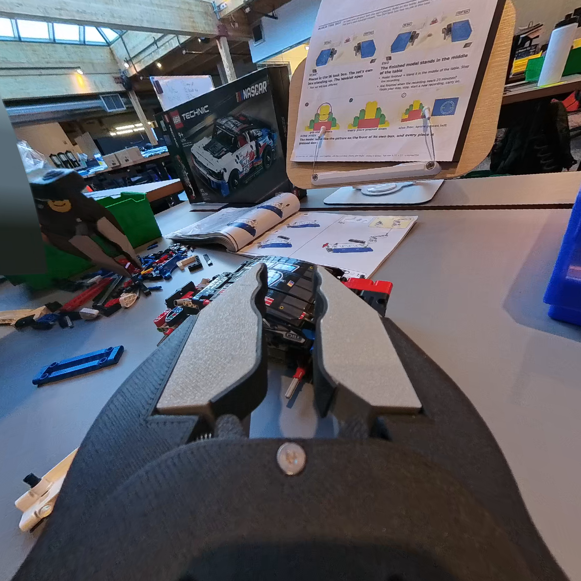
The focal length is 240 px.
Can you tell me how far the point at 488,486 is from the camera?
49mm

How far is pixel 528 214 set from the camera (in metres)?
0.34

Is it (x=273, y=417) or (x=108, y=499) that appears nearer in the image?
(x=108, y=499)

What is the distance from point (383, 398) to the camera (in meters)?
0.07

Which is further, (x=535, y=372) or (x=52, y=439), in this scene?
(x=52, y=439)

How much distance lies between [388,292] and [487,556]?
174mm

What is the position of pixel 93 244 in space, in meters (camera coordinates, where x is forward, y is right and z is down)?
(0.393, -0.317, -0.074)

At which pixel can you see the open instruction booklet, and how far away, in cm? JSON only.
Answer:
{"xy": [314, 232], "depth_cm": 43.1}

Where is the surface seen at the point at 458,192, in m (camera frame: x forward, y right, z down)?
(0.456, 0.315, -0.184)

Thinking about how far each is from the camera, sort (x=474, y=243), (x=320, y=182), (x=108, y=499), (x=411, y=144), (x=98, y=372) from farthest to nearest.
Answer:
(x=320, y=182)
(x=411, y=144)
(x=474, y=243)
(x=98, y=372)
(x=108, y=499)

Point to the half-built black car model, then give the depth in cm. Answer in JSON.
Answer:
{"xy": [292, 298], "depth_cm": 18.9}

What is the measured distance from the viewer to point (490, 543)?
1.56 inches

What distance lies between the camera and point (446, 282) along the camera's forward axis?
0.26 meters

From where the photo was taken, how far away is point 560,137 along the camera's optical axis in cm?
137.5

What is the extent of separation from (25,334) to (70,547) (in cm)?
47.6

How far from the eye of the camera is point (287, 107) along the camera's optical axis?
525mm

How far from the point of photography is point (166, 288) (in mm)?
385

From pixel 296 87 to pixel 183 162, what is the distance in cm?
46.0

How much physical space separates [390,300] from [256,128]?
0.52 metres
